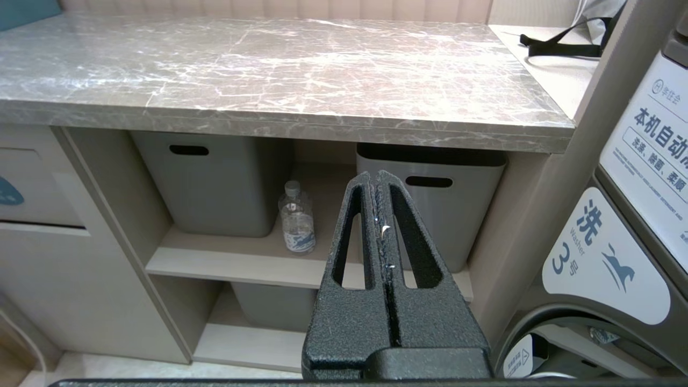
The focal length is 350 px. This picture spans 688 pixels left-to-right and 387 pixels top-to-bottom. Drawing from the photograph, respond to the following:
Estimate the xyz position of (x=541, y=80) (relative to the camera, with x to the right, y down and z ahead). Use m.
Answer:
(0.306, -0.172, 0.516)

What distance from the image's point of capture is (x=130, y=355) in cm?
101.3

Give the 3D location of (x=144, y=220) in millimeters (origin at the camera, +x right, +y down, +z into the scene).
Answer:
(-437, 62, 749)

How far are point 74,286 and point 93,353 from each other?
383 mm

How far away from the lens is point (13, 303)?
0.87 metres

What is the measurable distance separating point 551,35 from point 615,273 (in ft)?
2.08

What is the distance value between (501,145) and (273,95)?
306mm

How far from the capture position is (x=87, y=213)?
637mm

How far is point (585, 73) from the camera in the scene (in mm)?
540

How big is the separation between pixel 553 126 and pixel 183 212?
0.74 m

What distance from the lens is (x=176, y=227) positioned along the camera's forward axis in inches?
33.61

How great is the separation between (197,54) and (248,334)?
83.3cm

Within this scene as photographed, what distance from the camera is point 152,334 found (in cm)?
91.2

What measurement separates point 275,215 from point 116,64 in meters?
0.46

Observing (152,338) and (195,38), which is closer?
(195,38)

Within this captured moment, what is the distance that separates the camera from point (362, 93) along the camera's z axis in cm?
47.1

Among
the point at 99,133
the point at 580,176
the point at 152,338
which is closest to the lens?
the point at 580,176

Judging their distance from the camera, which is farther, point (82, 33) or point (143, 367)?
point (143, 367)

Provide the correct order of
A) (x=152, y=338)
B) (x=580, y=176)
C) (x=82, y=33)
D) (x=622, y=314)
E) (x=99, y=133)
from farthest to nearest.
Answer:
(x=152, y=338) > (x=82, y=33) > (x=99, y=133) > (x=580, y=176) > (x=622, y=314)

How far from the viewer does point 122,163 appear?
26.19 inches

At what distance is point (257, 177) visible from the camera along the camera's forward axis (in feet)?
2.34

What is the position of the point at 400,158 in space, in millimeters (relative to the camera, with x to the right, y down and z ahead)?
(98, -58, 581)

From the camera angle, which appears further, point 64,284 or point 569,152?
point 64,284
